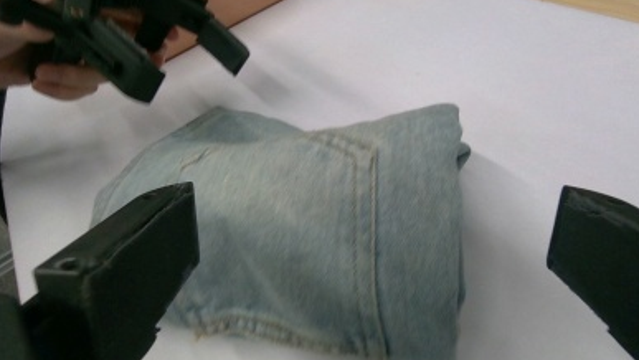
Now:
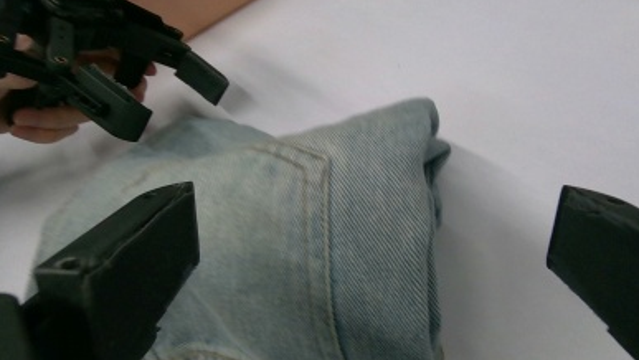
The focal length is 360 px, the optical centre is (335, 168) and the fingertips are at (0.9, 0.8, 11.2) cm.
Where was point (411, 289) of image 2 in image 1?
[446, 261]
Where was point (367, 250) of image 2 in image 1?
[408, 227]
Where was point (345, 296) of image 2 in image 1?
[388, 266]
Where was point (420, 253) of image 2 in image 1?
[454, 231]
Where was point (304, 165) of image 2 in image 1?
[354, 153]
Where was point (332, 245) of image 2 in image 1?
[378, 222]
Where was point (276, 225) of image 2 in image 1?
[328, 203]
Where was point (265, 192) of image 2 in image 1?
[318, 174]
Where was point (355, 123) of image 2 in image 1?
[396, 120]
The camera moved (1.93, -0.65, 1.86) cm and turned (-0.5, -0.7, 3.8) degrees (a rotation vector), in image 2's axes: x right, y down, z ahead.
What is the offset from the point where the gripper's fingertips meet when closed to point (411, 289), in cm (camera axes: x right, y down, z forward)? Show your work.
In image 1: (446, 261)
Lens distortion: small
Corrected for the turn = (446, 261) rotated by (0.5, 0.7, -3.8) degrees = (456, 250)
Disparity in x = 456 - 411 = 45 px
Pixels from centre = 456 - 335 = 121 px
Depth = (focal length · move right - pixels from centre · move ahead) / disparity = (360 · 1.93 - 121 · 1.86) / 45 = (694.8 - 225.06) / 45 = 469.74 / 45 = 10.4 cm
Right of the camera = (x - centre x) · depth / focal length = (411 - 335) · 10.4 / 360 = 2.2 cm
Down from the camera = (y - centre y) · depth / focal length = (289 - 168) · 10.4 / 360 = 3.5 cm
From the fingertips = (right, down, depth) - fingertips = (2.2, 3.5, 10.4) - (0.9, 0.8, 11.2) = (1.3, 2.7, -0.8) cm
Would closing now pinch that exact spot? no
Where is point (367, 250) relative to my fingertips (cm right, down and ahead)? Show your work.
In image 1: (408, 227)
Lens distortion: small
Corrected for the turn = (408, 227) rotated by (0.5, 0.7, -3.8) degrees = (416, 219)
Disparity in x = 416 - 367 = 49 px
Pixels from centre = 416 - 335 = 81 px
Depth = (focal length · move right - pixels from centre · move ahead) / disparity = (360 · 1.93 - 81 · 1.86) / 49 = (694.8 - 150.66) / 49 = 544.14 / 49 = 11.1 cm
Right of the camera = (x - centre x) · depth / focal length = (367 - 335) · 11.1 / 360 = 1.0 cm
Down from the camera = (y - centre y) · depth / focal length = (250 - 168) · 11.1 / 360 = 2.5 cm
From the fingertips = (right, down, depth) - fingertips = (1.0, 2.5, 11.1) - (0.9, 0.8, 11.2) = (0.1, 1.7, -0.1) cm
Would closing now pinch that exact spot? maybe
